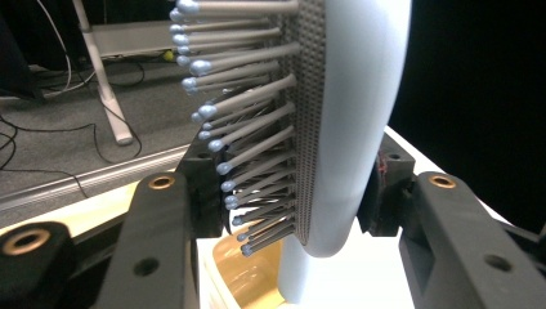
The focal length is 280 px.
<question>What depth would a depth sensor at the camera report for the spot at pixel (74, 265)? Round it. Don't use digits.</question>
<answer>Six centimetres</answer>
<question>How far from the camera would you say the spot at pixel (35, 173) is? Round it. Don't use digits.</question>
<answer>One hundred thirteen centimetres</answer>
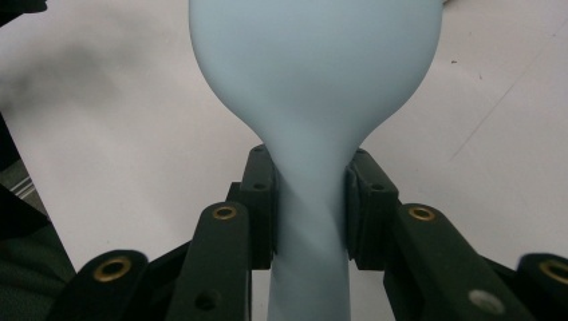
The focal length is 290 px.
<question>What depth would a depth sensor at the camera report for the spot at pixel (20, 304)? Round it. Don't use digits.</question>
<answer>Twenty-eight centimetres</answer>
<question>How far from the camera would you say the spot at pixel (176, 202) is? Round it. Don't use digits.</question>
<answer>Twenty centimetres</answer>
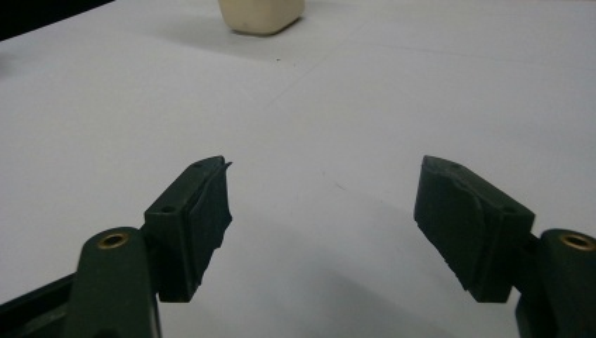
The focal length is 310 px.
<question>What depth would a depth sensor at the camera report for the spot at pixel (231, 38)? Round it. Don't use digits.</question>
<answer>Thirty-five centimetres</answer>
<question>How far from the camera would you say the spot at pixel (196, 64) is? Round it. Don't use digits.</question>
<answer>Thirty-one centimetres</answer>
